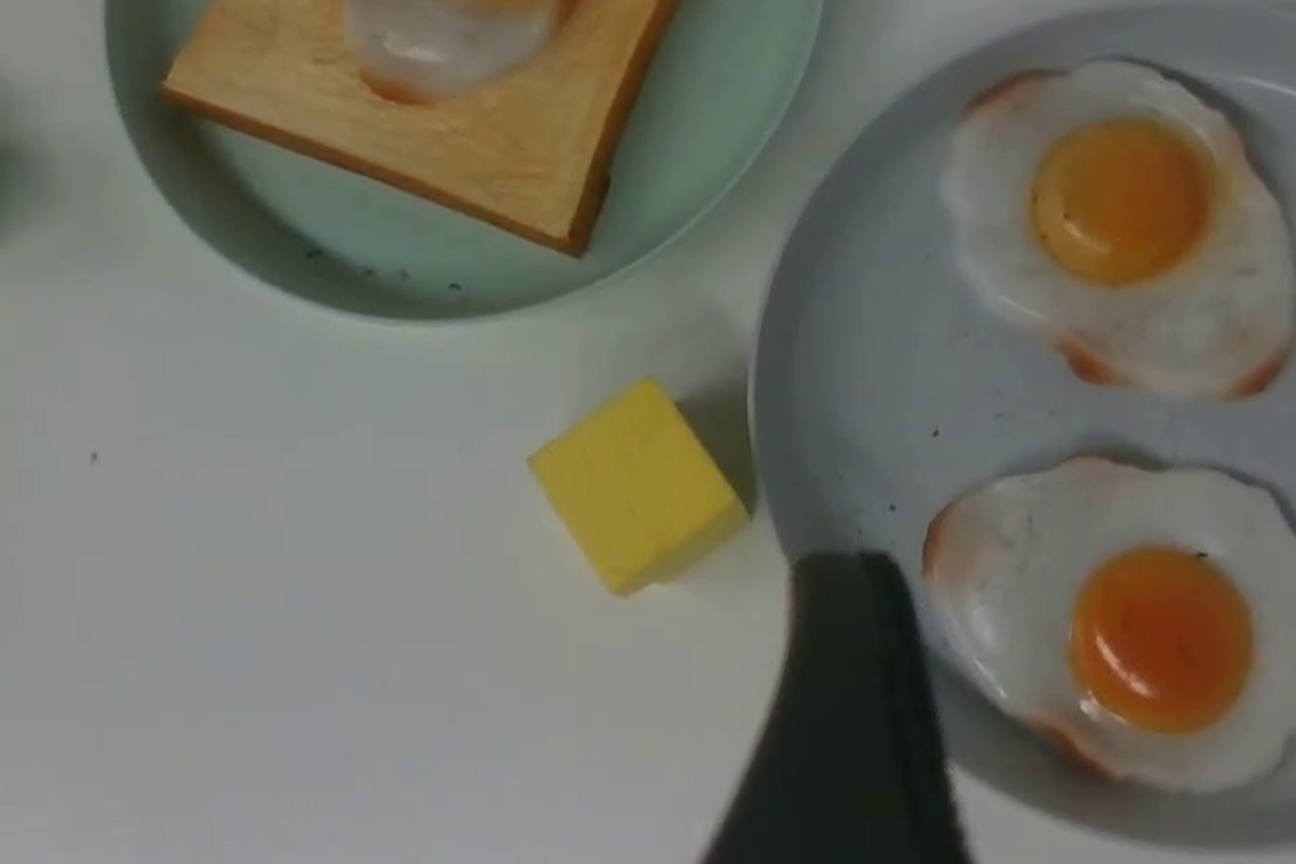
The width across the yellow cube at (x=628, y=479) works out to 34 mm.
